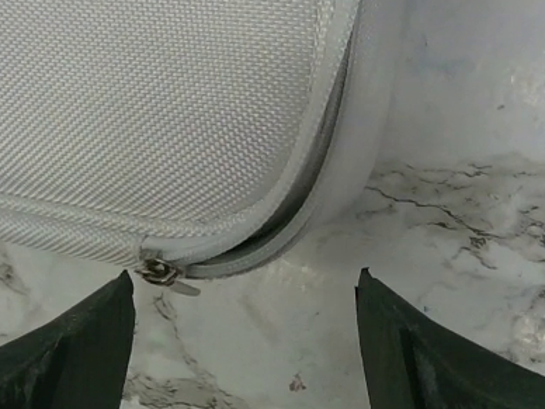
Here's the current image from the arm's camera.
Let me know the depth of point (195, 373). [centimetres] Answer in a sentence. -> It's about 24.9 centimetres away.
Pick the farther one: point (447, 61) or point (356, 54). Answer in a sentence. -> Point (447, 61) is the more distant one.
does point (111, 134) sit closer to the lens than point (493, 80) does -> yes
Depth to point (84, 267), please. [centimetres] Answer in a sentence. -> I'd estimate 26.1 centimetres.
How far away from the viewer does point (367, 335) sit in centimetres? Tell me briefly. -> 13.7 centimetres from the camera.
